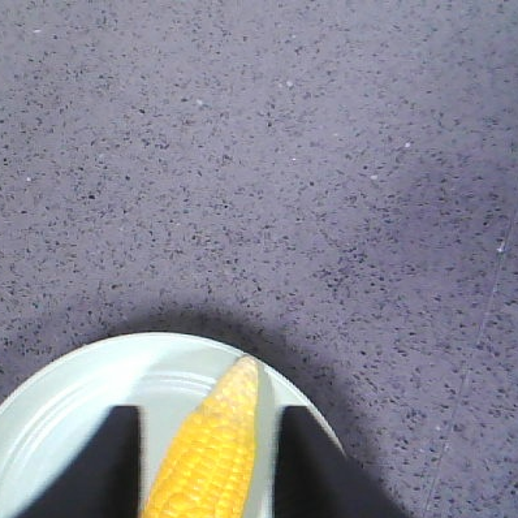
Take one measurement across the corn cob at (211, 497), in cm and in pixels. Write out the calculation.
Physical size ≈ 4.2 cm
Endpoints: (152, 484), (245, 506)
Apparent size = √((245 - 152)² + (506 - 484)²) = 96 px
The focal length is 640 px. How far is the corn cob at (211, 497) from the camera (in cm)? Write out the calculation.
Depth = focal length × physical size / apparent size = 640 × 4.2 / 96 = 28.0 cm
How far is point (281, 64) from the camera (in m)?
0.378
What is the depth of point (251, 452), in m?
0.290
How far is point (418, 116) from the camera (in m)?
0.365
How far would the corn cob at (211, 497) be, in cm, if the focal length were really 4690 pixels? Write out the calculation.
Depth = focal length × physical size / apparent size = 4690 × 4.2 / 96 = 205.2 cm
